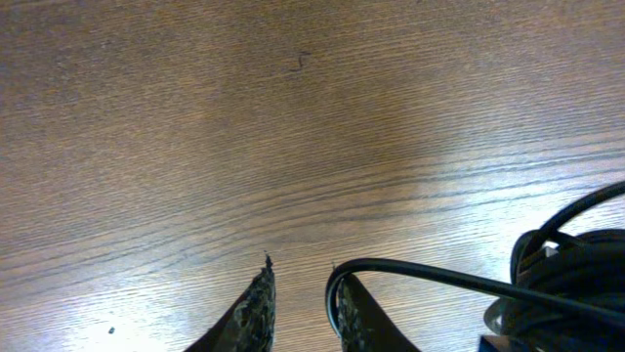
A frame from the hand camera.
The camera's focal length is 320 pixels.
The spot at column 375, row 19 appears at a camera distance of 0.181 m.
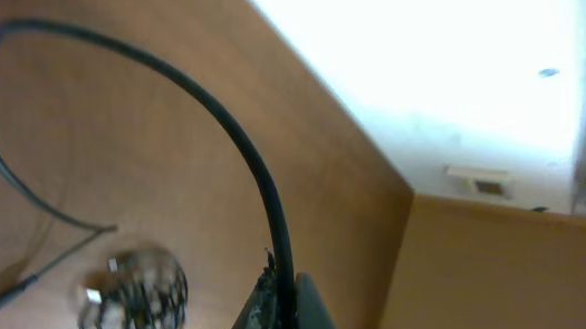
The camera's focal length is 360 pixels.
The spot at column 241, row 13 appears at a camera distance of 0.487 m.
